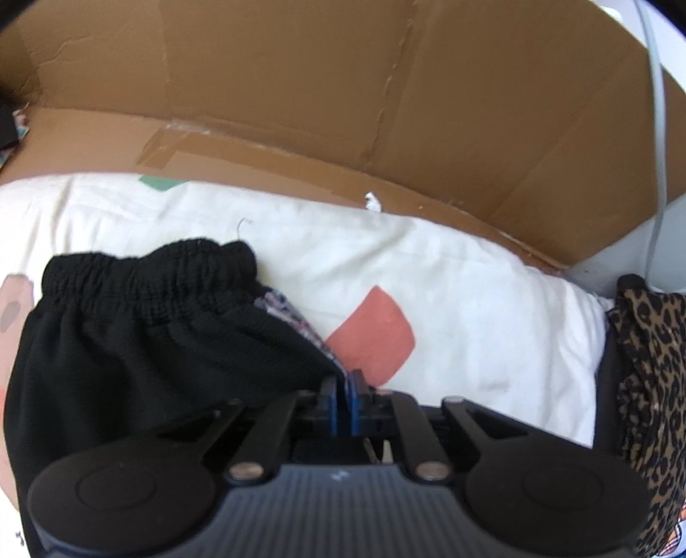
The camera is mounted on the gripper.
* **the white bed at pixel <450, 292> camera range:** 8.4 in
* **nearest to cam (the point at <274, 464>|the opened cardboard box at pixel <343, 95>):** the point at <274, 464>
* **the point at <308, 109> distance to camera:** 8.6 in
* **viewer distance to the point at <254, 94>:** 8.4 in
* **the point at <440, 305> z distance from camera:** 8.3 in
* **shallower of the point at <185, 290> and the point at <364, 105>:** the point at <185, 290>
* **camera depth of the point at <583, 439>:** 7.5 in
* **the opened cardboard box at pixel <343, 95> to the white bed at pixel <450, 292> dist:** 6.5 in
